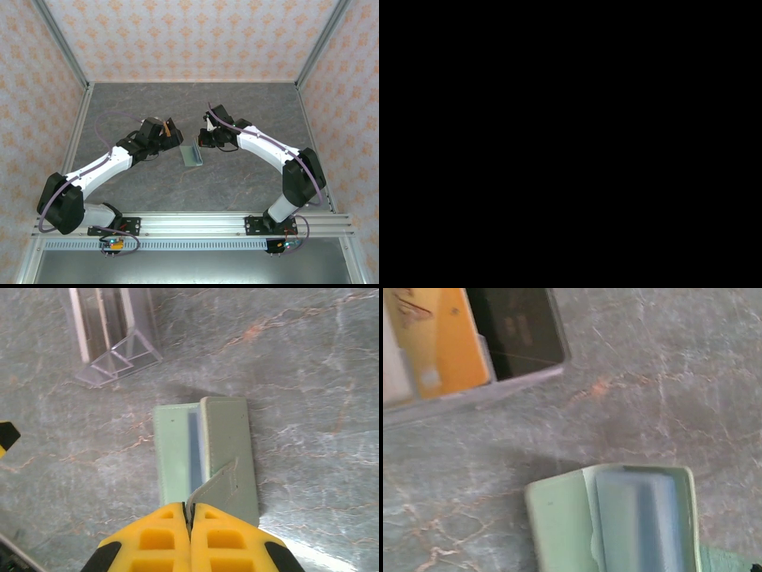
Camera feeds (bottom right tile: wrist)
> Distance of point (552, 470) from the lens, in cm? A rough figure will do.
24 cm.
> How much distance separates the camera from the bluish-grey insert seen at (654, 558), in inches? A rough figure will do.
I'd estimate 8 in.
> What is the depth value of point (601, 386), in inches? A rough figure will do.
Its depth is about 11 in.
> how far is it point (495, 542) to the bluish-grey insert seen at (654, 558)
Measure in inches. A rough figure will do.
Somewhere around 4 in.
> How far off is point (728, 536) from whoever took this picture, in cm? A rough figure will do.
I'd estimate 32 cm.
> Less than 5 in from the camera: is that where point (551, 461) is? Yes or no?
No.
